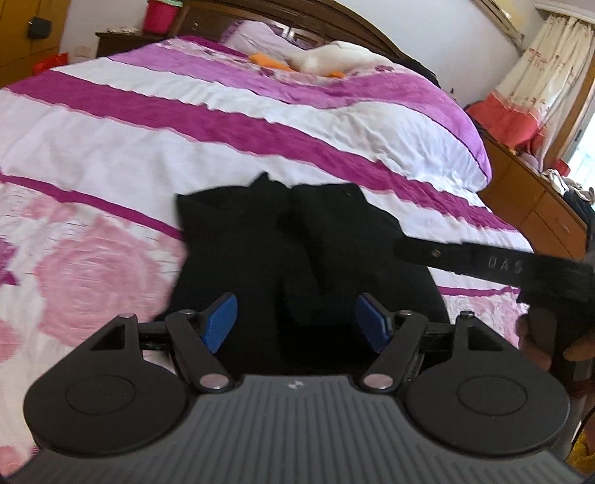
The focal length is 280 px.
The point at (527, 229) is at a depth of 136.0 centimeters.
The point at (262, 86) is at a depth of 88.6 centimeters.
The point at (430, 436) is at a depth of 4.0 centimeters.
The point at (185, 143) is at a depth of 37.2 centimeters.
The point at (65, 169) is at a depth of 23.3 centimeters.
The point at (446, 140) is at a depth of 81.0 centimeters.
